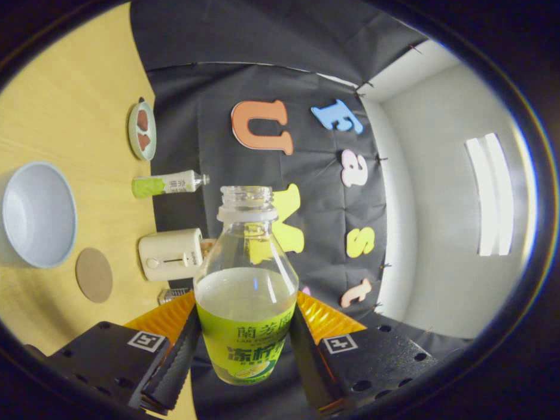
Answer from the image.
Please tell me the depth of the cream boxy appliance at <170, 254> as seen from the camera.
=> about 42 cm
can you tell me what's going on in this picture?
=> a gripper is holding a drink bottle near a table with a bowl, a plate, another bottle and a toaster, and big letters hang on a dark cloth behind it.
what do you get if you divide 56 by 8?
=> 56 divided by 8 is 7.
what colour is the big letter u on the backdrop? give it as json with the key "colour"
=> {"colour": "orange"}
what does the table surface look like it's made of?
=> light wood
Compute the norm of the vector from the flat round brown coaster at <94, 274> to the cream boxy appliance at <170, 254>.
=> about 23 cm
